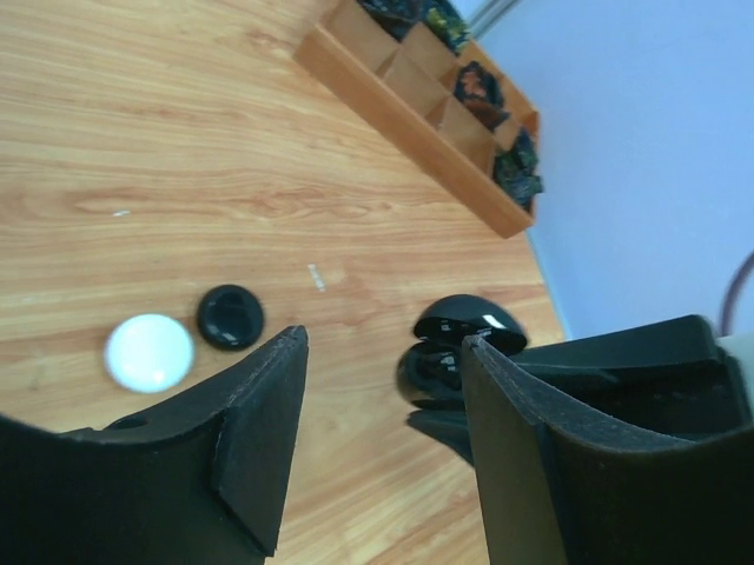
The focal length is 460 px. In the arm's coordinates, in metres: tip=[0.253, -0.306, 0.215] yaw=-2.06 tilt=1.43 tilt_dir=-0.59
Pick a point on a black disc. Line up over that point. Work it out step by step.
Black disc: pixel (229, 314)
Going straight down, the gripper lands at: (187, 439)
Offset right in the picture: about 0.002 m
Offset up in the picture: about 0.081 m
Picture right, in the arm's axes = (cos(yaw), sin(yaw)) = (cos(-2.06), sin(-2.06)) = (-0.470, -0.883)
Picture up, in the arm's axes = (-sin(yaw), cos(yaw)) = (0.883, -0.470)
Move = offset right * picture right + offset up * picture up = 0.002 * (-0.470, -0.883) + 0.081 * (0.883, -0.470) = (0.071, -0.040) m
Target = tip + move = (0.253, -0.306) + (0.071, -0.040) = (0.324, -0.346) m
Distance to move = sqrt(0.071^2 + (-0.040)^2) = 0.081 m
Lined up already (within 0.02 m)? 0.081 >= 0.02, so no
